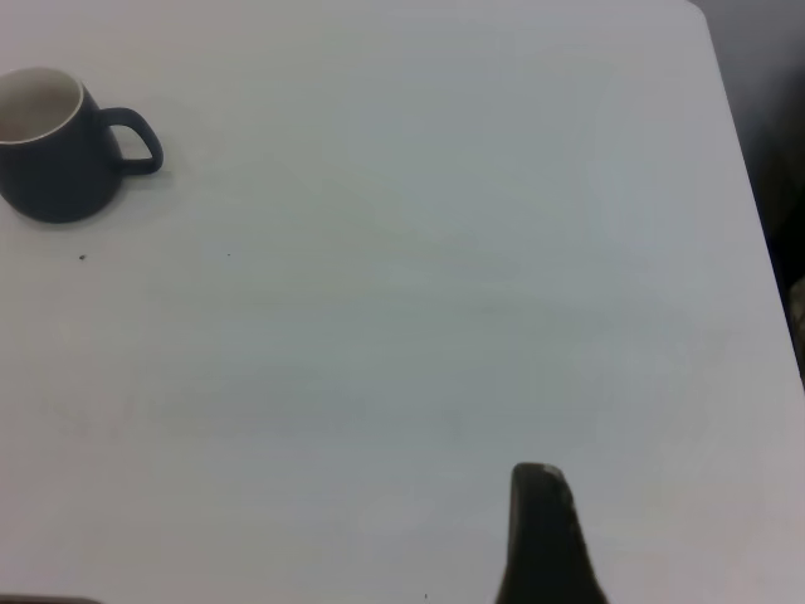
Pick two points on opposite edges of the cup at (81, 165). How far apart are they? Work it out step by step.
Physical size ≈ 10.3 cm
Opposite edges: (81, 82), (81, 218)
Size in pixels = 218 - 82 = 136 px
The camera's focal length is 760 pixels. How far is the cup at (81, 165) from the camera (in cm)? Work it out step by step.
Distance = focal length × physical size / size in pixels = 760 × 10.3 / 136 = 57.6 cm
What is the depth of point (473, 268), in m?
0.571
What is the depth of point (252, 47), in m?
0.701
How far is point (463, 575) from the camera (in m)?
0.453
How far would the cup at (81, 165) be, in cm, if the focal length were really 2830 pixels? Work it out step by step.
Distance = focal length × physical size / size in pixels = 2830 × 10.3 / 136 = 214.3 cm
